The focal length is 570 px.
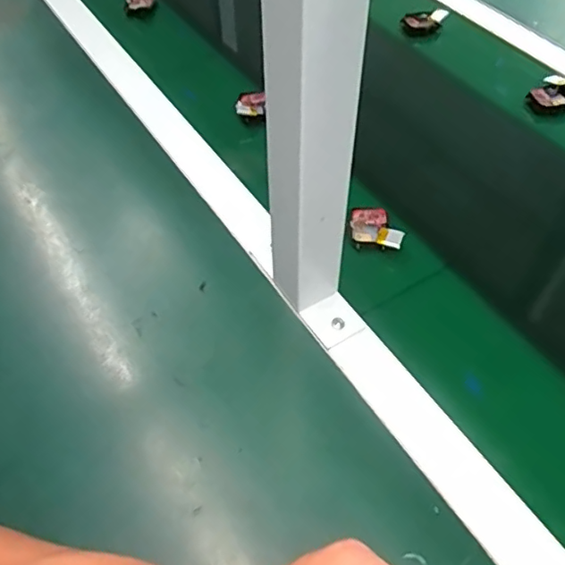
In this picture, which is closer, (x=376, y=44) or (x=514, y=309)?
(x=376, y=44)

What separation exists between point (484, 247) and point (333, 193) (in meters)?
0.533

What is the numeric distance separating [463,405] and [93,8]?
0.662 meters

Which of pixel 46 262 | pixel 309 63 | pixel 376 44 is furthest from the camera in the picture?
pixel 376 44

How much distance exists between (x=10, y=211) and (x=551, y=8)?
725 mm

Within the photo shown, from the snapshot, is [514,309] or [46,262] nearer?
[46,262]

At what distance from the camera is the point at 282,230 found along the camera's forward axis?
0.395 meters

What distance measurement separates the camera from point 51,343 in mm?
434

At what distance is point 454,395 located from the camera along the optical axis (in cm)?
41.9

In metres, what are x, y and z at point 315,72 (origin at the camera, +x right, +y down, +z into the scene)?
(0.017, -0.107, 0.289)

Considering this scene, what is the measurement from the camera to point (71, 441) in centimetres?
39.3

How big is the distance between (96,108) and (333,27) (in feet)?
1.273

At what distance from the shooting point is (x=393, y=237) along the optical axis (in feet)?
1.593

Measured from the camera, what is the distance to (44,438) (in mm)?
394

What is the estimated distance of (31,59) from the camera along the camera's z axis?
654 millimetres

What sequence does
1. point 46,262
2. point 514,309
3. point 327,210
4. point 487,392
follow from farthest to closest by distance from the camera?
point 514,309
point 46,262
point 487,392
point 327,210

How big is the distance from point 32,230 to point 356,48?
34.6 cm

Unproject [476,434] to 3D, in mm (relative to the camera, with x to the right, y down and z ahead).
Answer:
(138, 108, 402)

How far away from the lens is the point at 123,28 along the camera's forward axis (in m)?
0.736

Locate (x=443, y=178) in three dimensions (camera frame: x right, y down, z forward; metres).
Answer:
(0.230, -0.148, 0.806)

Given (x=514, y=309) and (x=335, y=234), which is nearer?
(x=335, y=234)

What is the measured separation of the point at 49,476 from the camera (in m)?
0.380
